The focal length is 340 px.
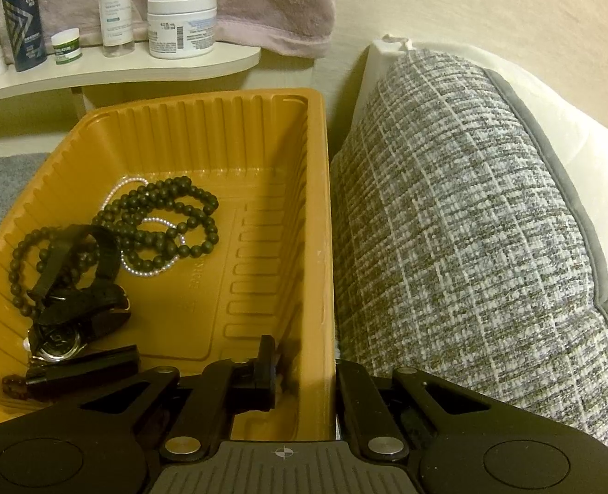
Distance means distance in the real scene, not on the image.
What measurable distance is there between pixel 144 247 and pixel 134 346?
0.082 metres

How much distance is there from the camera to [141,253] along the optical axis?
0.217 meters

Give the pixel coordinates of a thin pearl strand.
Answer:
(152, 273)

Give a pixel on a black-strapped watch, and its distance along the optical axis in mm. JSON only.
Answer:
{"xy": [63, 336], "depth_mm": 157}

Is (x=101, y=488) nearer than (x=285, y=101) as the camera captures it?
Yes

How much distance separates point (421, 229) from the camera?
171mm

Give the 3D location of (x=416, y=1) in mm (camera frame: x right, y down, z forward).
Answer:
(126, -268, 293)

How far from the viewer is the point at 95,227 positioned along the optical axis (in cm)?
20.2

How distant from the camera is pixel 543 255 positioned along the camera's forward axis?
0.432 ft

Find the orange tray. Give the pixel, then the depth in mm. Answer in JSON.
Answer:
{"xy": [317, 239], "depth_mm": 129}

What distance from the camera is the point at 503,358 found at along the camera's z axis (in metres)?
0.124

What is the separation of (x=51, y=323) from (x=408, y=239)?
0.200 metres

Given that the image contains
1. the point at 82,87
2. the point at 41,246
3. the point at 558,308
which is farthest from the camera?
the point at 82,87

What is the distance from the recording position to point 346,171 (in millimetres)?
252

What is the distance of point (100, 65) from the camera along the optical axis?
0.793 ft

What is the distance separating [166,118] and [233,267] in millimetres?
141

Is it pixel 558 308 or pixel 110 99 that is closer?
pixel 558 308

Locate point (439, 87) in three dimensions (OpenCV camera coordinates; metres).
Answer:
(0.085, -0.099, 0.187)

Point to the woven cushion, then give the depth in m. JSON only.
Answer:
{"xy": [460, 230], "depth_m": 0.155}

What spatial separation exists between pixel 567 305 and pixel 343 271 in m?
0.138

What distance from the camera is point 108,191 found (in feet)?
0.856
